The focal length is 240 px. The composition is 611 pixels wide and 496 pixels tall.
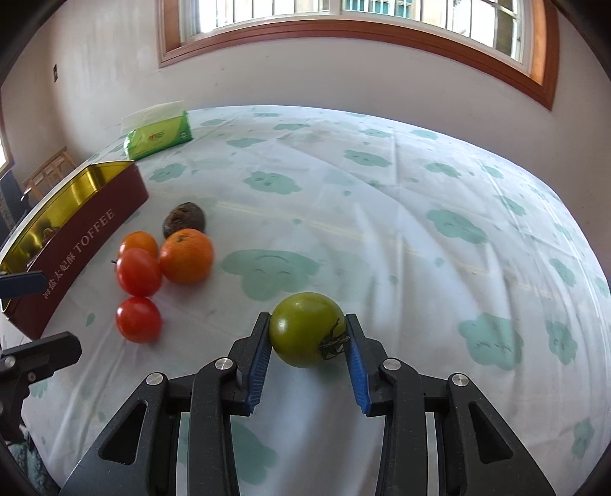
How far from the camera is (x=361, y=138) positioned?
13.69 inches

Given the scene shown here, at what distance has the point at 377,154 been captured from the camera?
30.2 cm

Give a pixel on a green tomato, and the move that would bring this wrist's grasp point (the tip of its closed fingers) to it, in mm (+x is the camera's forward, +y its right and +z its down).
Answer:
(307, 330), offset (-32, -1, -6)

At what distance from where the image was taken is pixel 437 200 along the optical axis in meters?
0.229

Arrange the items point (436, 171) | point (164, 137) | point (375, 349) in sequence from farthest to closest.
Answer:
point (164, 137)
point (436, 171)
point (375, 349)

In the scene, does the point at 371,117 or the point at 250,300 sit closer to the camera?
the point at 250,300

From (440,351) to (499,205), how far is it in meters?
0.252

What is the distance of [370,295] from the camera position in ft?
0.492

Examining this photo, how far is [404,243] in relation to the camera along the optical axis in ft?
0.592

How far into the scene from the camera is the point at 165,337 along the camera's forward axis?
0.127 metres

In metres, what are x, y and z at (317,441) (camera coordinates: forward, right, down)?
(0.091, 0.006, 0.092)

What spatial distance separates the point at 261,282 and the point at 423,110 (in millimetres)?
731

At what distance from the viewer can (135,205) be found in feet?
0.717

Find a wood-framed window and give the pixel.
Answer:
(343, 34)

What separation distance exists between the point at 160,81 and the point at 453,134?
1239 millimetres

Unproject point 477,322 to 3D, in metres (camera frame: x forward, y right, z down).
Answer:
(0.130, 0.121, 0.045)

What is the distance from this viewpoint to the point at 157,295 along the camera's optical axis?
0.484 feet

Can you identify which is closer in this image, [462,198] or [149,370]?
[149,370]

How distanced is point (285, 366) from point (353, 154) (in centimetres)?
28.3
